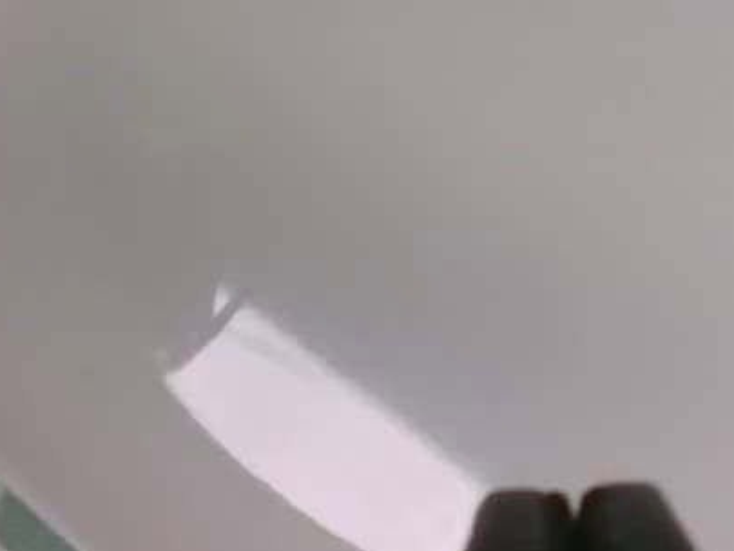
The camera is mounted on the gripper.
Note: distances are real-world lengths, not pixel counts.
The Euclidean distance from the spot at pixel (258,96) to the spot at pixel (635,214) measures 83 millimetres.
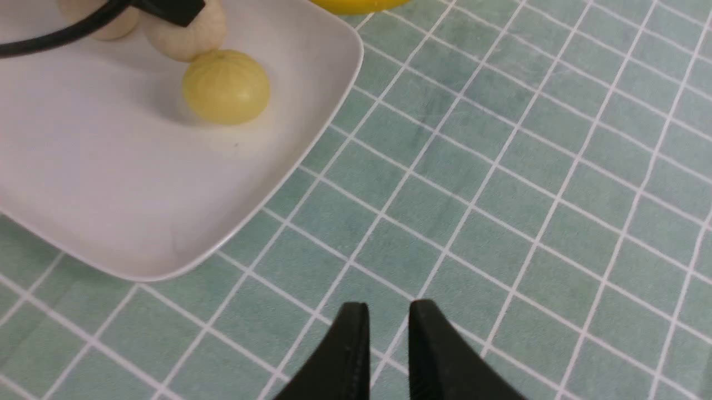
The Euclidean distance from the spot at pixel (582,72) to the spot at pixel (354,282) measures 251 millimetres.
